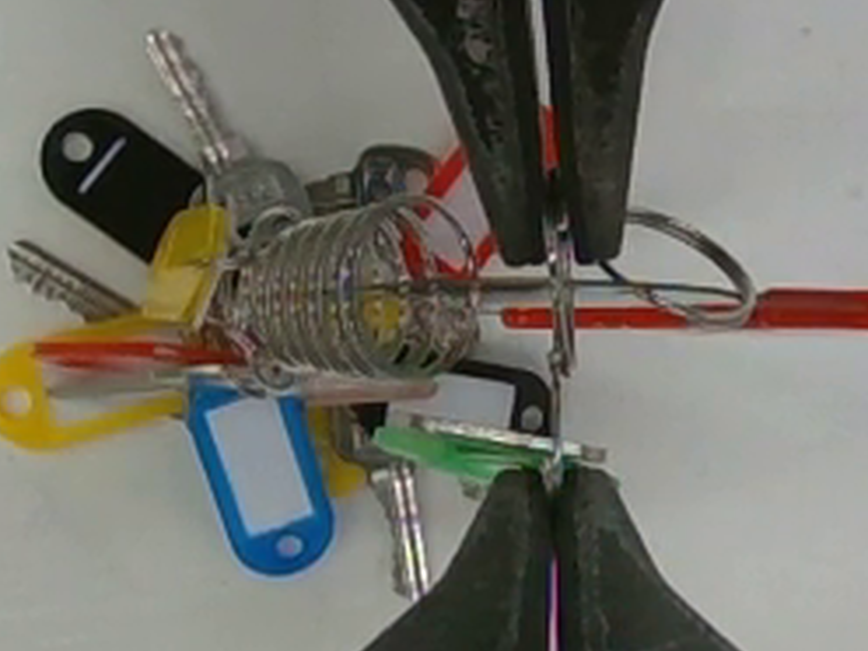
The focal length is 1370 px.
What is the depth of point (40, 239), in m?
0.27
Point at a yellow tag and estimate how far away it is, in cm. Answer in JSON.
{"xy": [180, 278], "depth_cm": 26.4}
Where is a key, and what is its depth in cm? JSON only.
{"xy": [407, 554], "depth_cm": 30.0}
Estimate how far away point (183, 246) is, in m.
0.27
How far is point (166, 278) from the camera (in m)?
0.27
